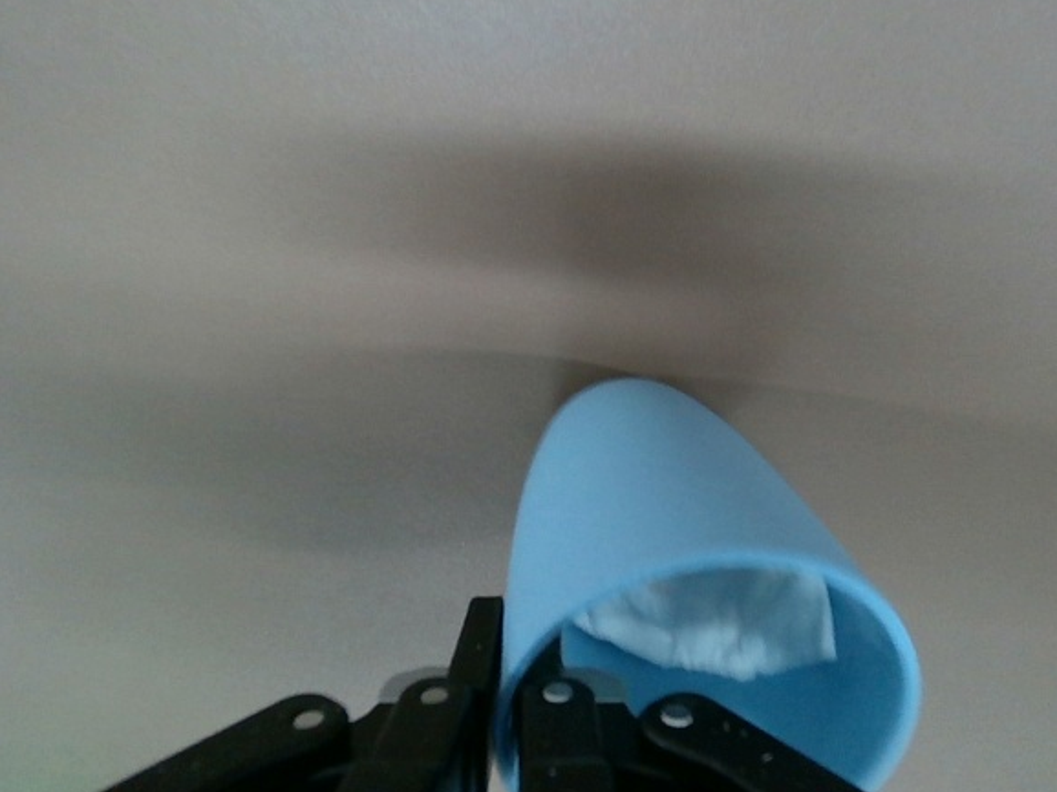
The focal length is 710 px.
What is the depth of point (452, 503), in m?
0.251
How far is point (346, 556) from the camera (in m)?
0.262
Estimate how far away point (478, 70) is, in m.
0.187
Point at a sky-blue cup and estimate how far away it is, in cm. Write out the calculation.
Position in the image: (648, 491)
Edges: (508, 586), (870, 584)
Span in pixels = sqrt((870 - 508)^2 + (586 - 584)^2) = 362 px
Actual span ≈ 7.6 cm
Depth = focal length * actual span / span in pixels = 710 * 7.6 / 362 = 14.9 cm
